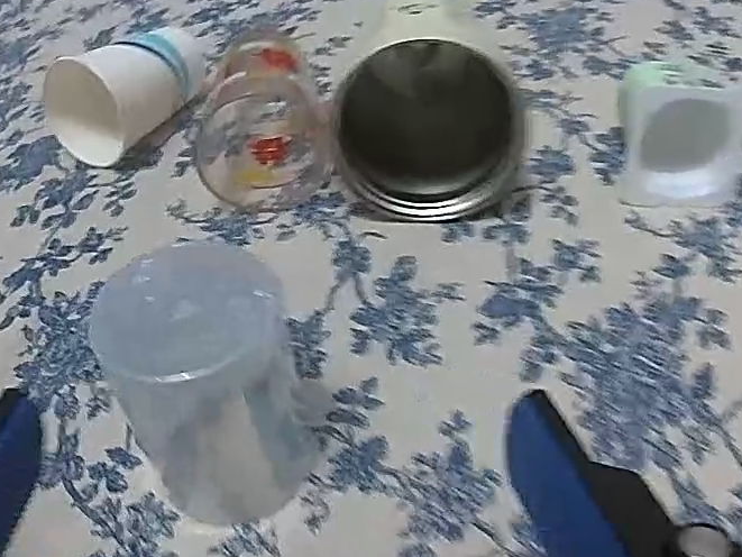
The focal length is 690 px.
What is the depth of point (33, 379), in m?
0.282
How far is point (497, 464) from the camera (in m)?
0.221
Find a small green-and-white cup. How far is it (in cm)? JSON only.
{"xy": [684, 138], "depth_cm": 28.7}
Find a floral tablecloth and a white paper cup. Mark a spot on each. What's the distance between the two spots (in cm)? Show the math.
Floral tablecloth: at (729, 363), depth: about 22.9 cm
White paper cup: at (117, 104), depth: about 37.0 cm
Gap across the image: about 29.3 cm
Depth gap = 37.0 - 22.9 = 14.1 cm
Total distance = sqrt(gap across the image^2 + depth gap^2) = sqrt(29.3^2 + 14.1^2) = 32.5 cm
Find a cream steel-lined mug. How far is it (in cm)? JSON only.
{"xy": [431, 116], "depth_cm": 32.5}
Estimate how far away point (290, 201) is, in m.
0.350
